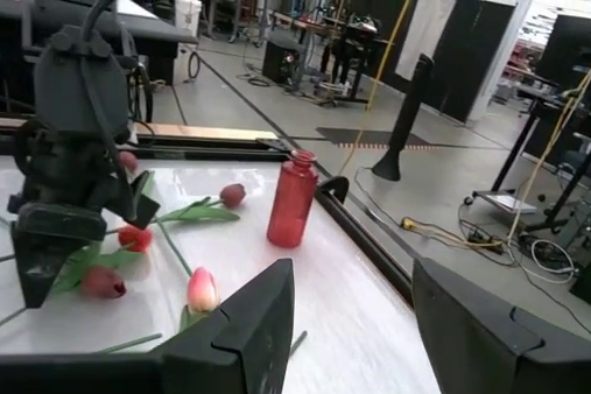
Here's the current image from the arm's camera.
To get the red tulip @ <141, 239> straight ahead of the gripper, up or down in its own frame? Down
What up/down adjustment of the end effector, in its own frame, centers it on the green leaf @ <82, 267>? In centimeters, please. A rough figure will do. 13 centimeters down
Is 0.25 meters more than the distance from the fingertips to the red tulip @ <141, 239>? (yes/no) No
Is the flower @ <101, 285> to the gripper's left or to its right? Left
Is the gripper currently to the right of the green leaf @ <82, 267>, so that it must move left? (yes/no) Yes
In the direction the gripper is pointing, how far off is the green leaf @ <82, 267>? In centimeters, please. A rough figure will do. 25 centimeters
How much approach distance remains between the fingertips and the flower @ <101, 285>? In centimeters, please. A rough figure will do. 22 centimeters
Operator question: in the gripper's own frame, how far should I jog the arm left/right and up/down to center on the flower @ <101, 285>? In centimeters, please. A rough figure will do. 22 centimeters left, then 14 centimeters down
